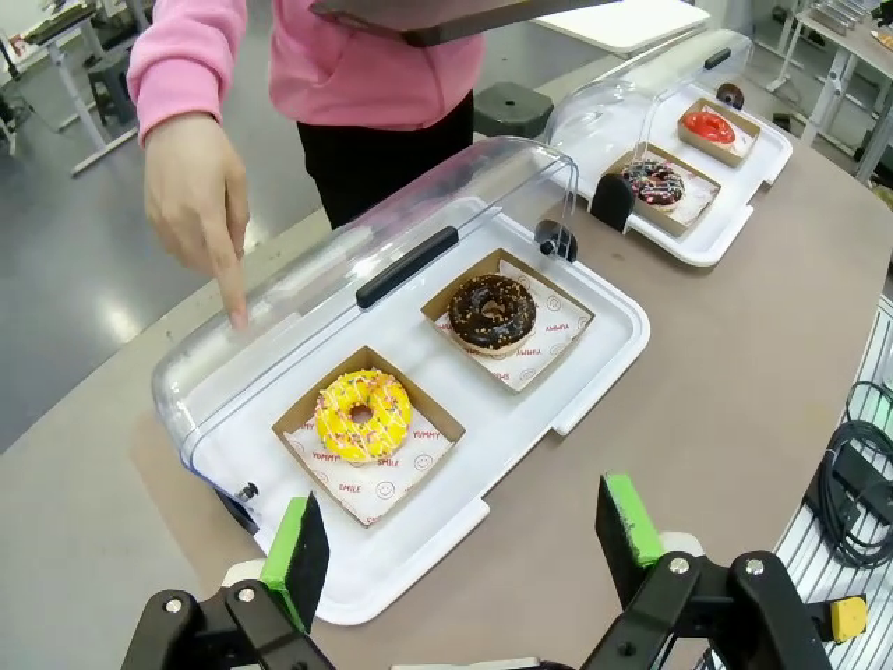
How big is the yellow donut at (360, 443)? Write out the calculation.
Physical size ≈ 9.0 cm
Edge pixels: (317, 422), (410, 411)
Apparent size = √((410 - 317)² + (422 - 411)²) = 94 px
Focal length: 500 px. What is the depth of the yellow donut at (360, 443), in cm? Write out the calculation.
Depth = focal length · physical size / apparent size = 500 · 9.0 / 94 = 47.9 cm
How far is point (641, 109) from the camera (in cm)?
53.1
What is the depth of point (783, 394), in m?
0.501
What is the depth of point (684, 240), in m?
0.605
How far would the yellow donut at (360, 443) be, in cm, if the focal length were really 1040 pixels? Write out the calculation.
Depth = focal length · physical size / apparent size = 1040 · 9.0 / 94 = 99.6 cm
